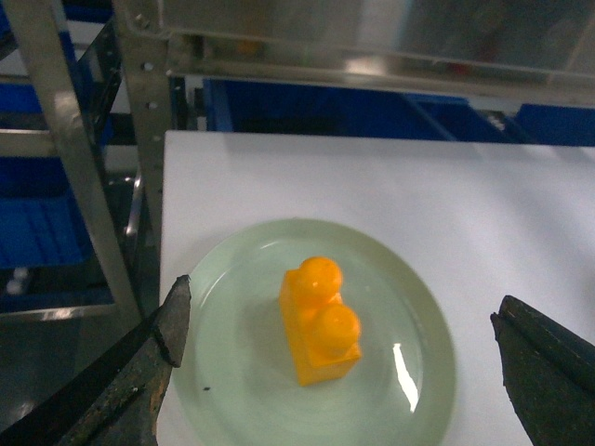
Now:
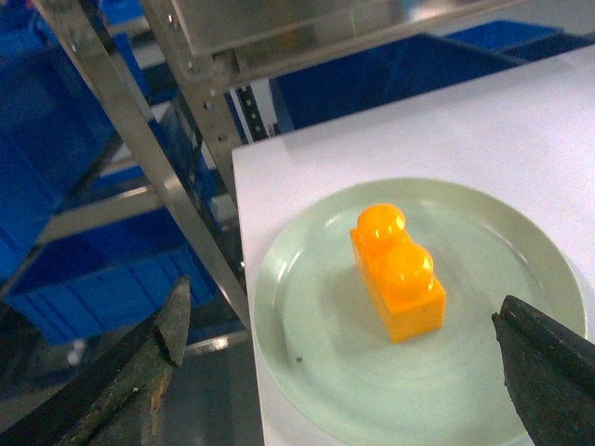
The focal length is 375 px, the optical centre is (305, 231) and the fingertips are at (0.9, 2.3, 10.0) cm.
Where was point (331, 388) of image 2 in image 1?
[234, 423]
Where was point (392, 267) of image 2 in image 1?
[324, 324]
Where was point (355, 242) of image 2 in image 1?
[289, 284]
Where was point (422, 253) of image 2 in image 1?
[353, 318]
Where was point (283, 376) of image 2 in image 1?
[188, 404]
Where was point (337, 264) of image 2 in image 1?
[260, 293]
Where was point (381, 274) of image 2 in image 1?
[310, 326]
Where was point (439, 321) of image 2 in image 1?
[344, 373]
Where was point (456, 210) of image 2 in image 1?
[376, 266]
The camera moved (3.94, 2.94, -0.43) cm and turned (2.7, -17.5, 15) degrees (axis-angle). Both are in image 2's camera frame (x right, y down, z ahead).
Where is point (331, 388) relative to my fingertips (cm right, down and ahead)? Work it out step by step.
Same point in image 1: (234, 423)
Lens distortion: small
Without the rotation = (234, 423) rotated by (-2.7, 17.5, -15) degrees = (404, 445)
Shift in x = 404 − 331 = 73 px
Pixels from centre = 404 − 305 = 99 px
Depth = (focal length × move right − pixels from centre × move ahead) / shift = (375 × 3.94 − 99 × (-0.43)) / 73 = (1477.5 − (-42.57)) / 73 = 1520.07 / 73 = 20.8 cm
Right of the camera = (x − centre x) × depth / focal length = (331 − 305) × 20.8 / 375 = 1.4 cm
Down from the camera = (y − centre y) × depth / focal length = (388 − 231) × 20.8 / 375 = 8.7 cm
Offset = (right, down, depth) − fingertips = (1.4, 8.7, 20.8) − (0.9, 2.3, 10.0) = (0.5, 6.4, 10.8) cm
Is that point where the fingertips would close? no
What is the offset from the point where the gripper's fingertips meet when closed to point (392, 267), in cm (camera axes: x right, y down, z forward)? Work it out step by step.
Same point in image 1: (324, 324)
Lens distortion: small
Without the rotation = (324, 324) rotated by (-2.7, 17.5, -15) degrees = (473, 326)
Shift in x = 473 − 392 = 81 px
Pixels from centre = 473 − 305 = 168 px
Depth = (focal length × move right − pixels from centre × move ahead) / shift = (375 × 3.94 − 168 × (-0.43)) / 81 = (1477.5 − (-72.24)) / 81 = 1549.74 / 81 = 19.1 cm
Right of the camera = (x − centre x) × depth / focal length = (392 − 305) × 19.1 / 375 = 4.4 cm
Down from the camera = (y − centre y) × depth / focal length = (267 − 231) × 19.1 / 375 = 1.8 cm
Offset = (right, down, depth) − fingertips = (4.4, 1.8, 19.1) − (0.9, 2.3, 10.0) = (3.5, -0.5, 9.1) cm
Is that point where the fingertips would close? no
